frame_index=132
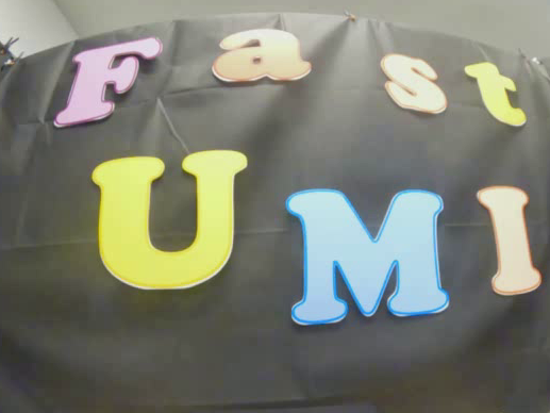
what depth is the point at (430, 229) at 73.7 centimetres
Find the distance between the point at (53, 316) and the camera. 63.2 centimetres
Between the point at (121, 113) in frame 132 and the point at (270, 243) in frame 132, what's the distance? 53.7 centimetres
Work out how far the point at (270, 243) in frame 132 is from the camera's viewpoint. 71.0 centimetres
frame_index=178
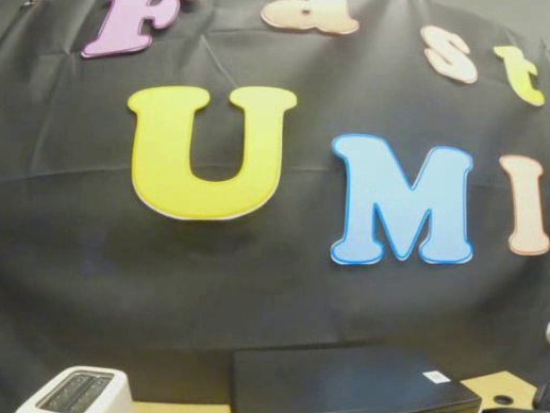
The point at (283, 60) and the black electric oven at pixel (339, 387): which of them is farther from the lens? the point at (283, 60)
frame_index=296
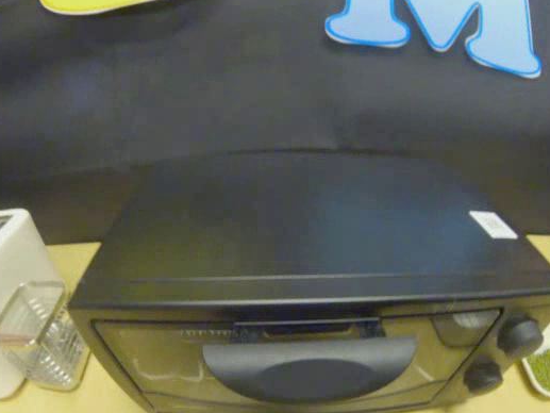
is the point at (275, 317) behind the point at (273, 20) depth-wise no
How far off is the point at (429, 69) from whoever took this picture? 45.5 centimetres
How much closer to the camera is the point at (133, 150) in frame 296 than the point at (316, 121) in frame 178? 21.0 centimetres
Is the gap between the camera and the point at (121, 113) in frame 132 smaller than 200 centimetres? yes
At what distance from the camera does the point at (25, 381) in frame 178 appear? 56.2 centimetres
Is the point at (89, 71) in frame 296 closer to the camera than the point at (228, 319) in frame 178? yes
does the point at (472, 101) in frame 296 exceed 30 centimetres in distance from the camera yes
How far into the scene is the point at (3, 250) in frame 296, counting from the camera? 27.6 centimetres
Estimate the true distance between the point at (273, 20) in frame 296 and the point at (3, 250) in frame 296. 46.8 centimetres
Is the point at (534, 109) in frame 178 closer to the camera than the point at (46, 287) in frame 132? no
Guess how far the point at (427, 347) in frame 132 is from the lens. 65.7 centimetres
